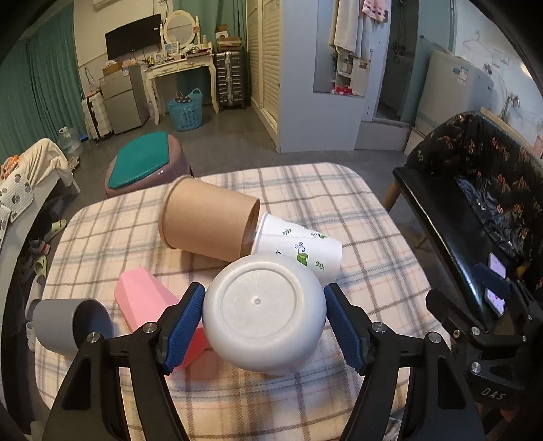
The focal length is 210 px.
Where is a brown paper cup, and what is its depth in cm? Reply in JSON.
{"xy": [207, 224], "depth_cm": 19.4}
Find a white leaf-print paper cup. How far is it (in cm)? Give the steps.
Location: (299, 249)
Endpoints: (255, 232), (340, 266)
Span in the image = sqrt((340 - 255)^2 + (266 - 232)^2) = 92 px
Real span ≈ 8.4 cm
Distance = focal length * real span / span in the image = 210 * 8.4 / 92 = 19.2 cm
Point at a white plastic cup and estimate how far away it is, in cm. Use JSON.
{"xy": [263, 314], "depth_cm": 9.2}
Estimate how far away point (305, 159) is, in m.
1.355
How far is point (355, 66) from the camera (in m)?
0.941
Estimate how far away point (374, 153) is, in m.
1.473
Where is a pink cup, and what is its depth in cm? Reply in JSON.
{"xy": [149, 305], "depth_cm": 15.0}
